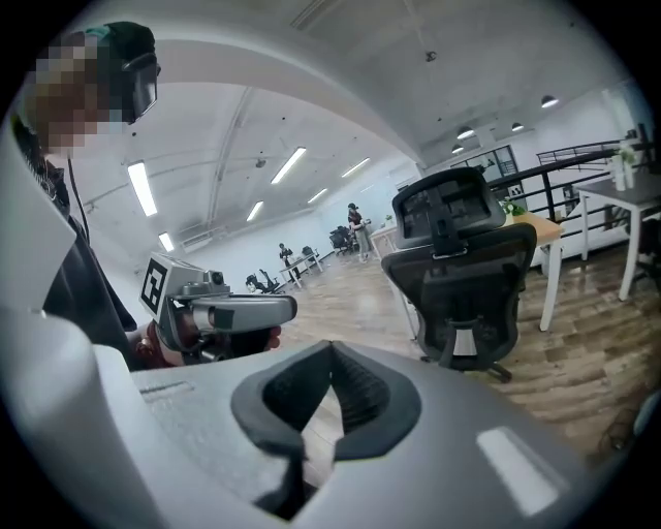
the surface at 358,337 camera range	175.4 centimeters
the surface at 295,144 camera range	354.3 centimeters
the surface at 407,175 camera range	537.3 centimeters
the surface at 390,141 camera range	219.7 centimeters
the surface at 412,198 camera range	43.3 centimeters
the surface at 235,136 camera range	202.9 centimeters
